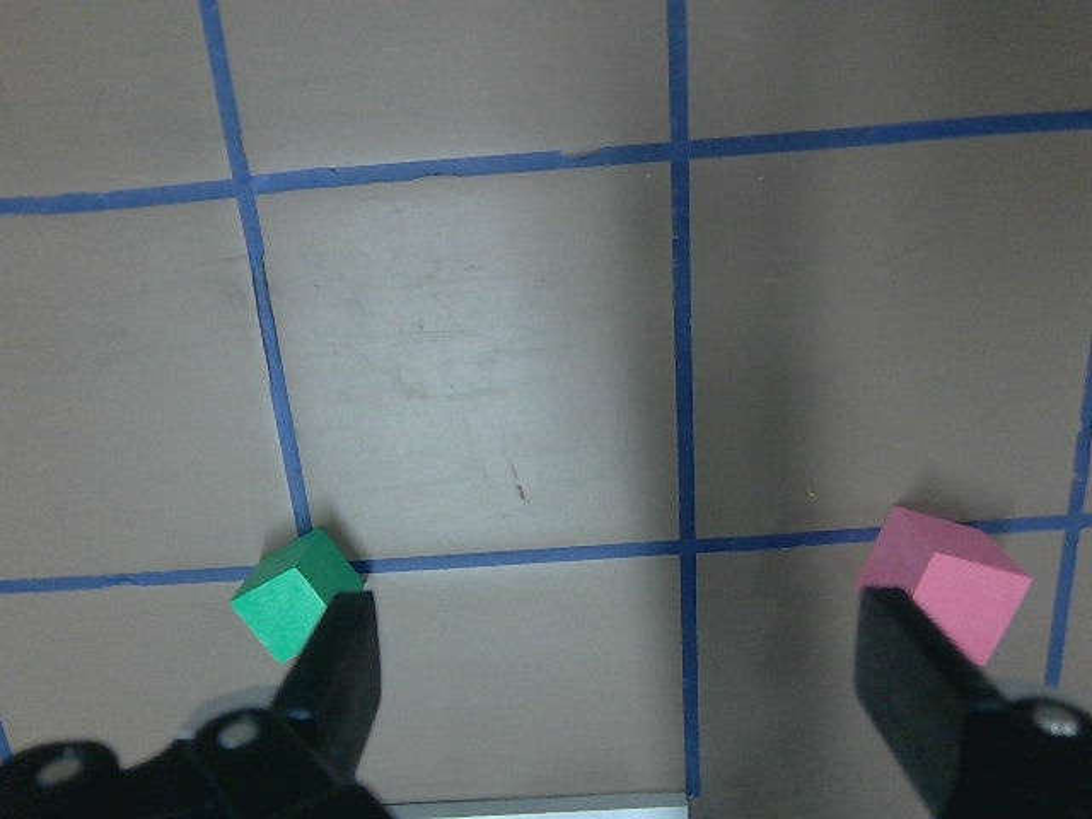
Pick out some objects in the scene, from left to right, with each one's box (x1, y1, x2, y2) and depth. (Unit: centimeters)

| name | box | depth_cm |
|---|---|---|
| green cube | [230, 529, 363, 662] | 44.9 |
| pink cube | [858, 507, 1031, 665] | 43.3 |

